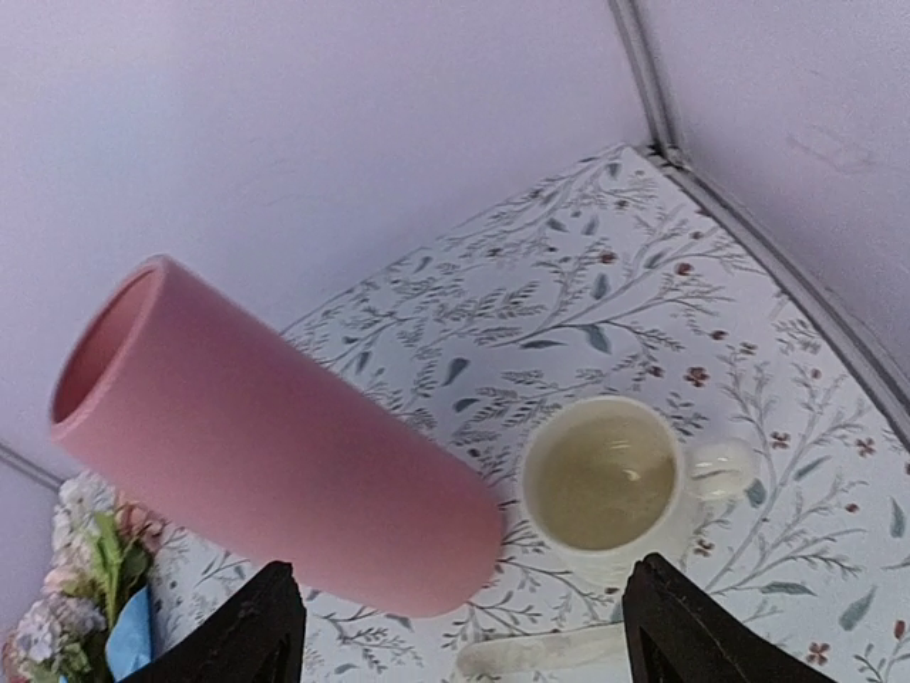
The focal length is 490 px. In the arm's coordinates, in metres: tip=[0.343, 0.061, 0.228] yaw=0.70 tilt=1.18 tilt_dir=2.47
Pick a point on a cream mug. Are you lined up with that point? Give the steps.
Cream mug: pixel (715, 470)
Going straight down, the gripper lands at: (627, 631)
Offset right in the image ≈ 0.069 m
Offset up in the image ≈ 0.068 m
Image right, in the arm's axes = (cos(yaw), sin(yaw)) = (cos(0.70), sin(0.70)) = (0.765, 0.644)
Image up, in the arm's axes = (-sin(yaw), cos(yaw)) = (-0.644, 0.765)
Move = offset right * image right + offset up * image up = 0.069 * (0.765, 0.644) + 0.068 * (-0.644, 0.765) = (0.009, 0.096) m
Target = tip + move = (0.343, 0.061) + (0.009, 0.096) = (0.352, 0.157) m
Distance to move = sqrt(0.009^2 + 0.096^2) = 0.096 m
Lined up (within 0.02 m)? 0.096 >= 0.02, so no
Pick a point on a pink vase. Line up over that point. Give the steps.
Pink vase: pixel (185, 401)
Going straight down, the gripper lands at: (627, 631)
Offset right in the image ≈ -0.091 m
Offset up in the image ≈ 0.058 m
Image right, in the arm's axes = (cos(yaw), sin(yaw)) = (cos(0.70), sin(0.70)) = (0.765, 0.644)
Image up, in the arm's axes = (-sin(yaw), cos(yaw)) = (-0.644, 0.765)
Move = offset right * image right + offset up * image up = -0.091 * (0.765, 0.644) + 0.058 * (-0.644, 0.765) = (-0.107, -0.014) m
Target = tip + move = (0.343, 0.061) + (-0.107, -0.014) = (0.236, 0.047) m
Distance to move = sqrt((-0.107)^2 + (-0.014)^2) = 0.108 m
Lined up before the move (within 0.02 m)? 0.108 >= 0.02, so no
